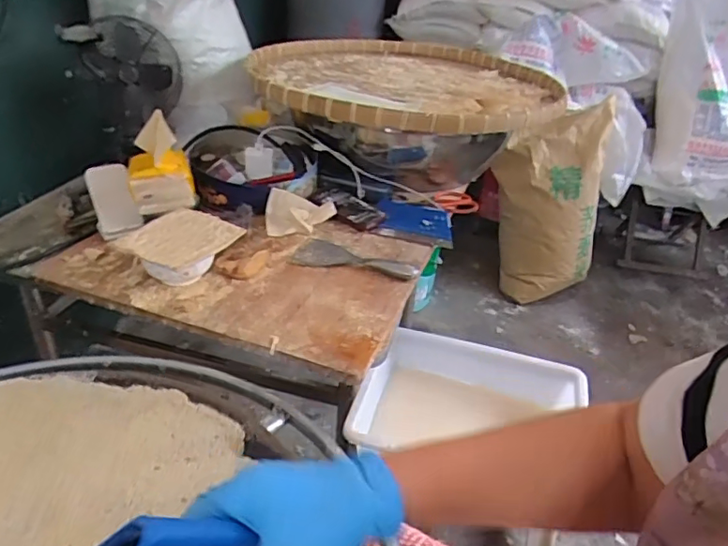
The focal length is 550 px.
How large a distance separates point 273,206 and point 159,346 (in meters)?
0.349

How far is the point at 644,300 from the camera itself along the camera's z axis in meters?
1.911

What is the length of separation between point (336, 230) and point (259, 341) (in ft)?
1.147

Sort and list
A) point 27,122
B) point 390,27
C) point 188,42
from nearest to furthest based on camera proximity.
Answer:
point 27,122 < point 188,42 < point 390,27

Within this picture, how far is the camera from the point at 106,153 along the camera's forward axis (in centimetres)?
121.5

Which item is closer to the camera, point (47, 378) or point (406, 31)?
point (47, 378)

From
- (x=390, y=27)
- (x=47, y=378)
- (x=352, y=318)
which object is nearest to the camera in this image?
(x=47, y=378)

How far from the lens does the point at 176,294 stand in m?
0.850

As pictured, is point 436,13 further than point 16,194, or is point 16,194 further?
point 436,13

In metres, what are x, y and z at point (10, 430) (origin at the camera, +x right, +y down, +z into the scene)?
(-0.383, 0.170, 0.596)

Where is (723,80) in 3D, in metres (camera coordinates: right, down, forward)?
(1.050, -0.563, 1.606)

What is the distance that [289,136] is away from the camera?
130.5 centimetres

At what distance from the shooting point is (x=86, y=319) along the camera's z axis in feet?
3.583

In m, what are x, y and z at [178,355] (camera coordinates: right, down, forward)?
(-0.357, 0.158, 1.060)

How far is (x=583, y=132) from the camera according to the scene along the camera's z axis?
1.646m

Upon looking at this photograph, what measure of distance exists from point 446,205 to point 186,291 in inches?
23.08

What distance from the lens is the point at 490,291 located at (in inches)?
75.02

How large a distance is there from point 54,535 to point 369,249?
2.118 ft

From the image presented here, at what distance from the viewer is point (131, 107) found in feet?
4.140

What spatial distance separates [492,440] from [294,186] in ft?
2.636

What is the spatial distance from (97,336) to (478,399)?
2.460 feet

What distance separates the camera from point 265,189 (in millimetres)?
1087

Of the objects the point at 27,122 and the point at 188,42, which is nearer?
the point at 27,122
